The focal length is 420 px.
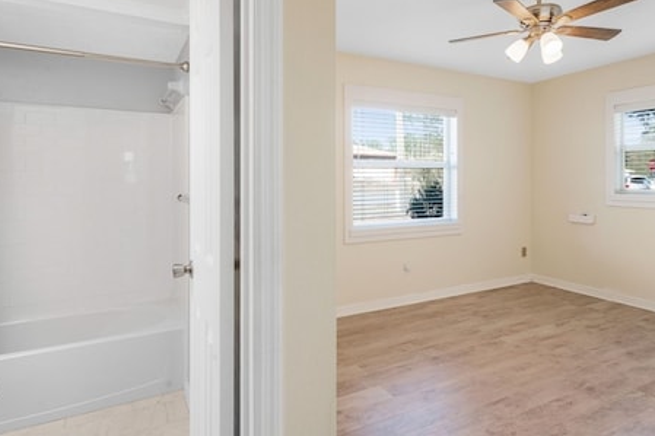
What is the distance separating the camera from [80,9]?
7.80 feet

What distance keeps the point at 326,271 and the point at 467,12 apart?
2479 mm

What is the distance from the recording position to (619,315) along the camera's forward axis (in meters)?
3.62

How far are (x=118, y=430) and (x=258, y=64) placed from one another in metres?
2.20

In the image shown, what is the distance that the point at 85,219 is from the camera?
323cm

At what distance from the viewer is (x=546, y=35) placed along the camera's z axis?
227cm

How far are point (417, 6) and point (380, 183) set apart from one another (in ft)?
5.78

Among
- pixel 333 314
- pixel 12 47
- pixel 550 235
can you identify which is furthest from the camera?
pixel 550 235

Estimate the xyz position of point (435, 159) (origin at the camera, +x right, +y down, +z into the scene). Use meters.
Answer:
(1.16, -0.63, 4.34)

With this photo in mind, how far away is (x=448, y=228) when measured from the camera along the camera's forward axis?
4.35 m

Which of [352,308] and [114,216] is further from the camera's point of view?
[352,308]

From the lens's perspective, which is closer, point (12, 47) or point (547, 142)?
point (12, 47)

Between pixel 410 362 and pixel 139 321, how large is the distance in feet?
6.34

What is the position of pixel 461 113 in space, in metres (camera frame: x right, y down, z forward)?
(1.45, -1.13, 4.31)

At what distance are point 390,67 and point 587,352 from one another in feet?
9.53

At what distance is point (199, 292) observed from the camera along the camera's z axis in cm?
145

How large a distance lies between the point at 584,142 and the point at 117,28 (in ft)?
14.2

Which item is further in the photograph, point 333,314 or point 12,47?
point 12,47

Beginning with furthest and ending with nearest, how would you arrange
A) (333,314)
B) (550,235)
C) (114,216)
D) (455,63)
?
1. (550,235)
2. (455,63)
3. (114,216)
4. (333,314)

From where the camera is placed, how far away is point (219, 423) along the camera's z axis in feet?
3.92

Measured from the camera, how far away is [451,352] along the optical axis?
3043mm

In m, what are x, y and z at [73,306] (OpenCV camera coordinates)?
(-1.78, 0.61, 3.21)

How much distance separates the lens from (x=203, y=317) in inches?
54.6
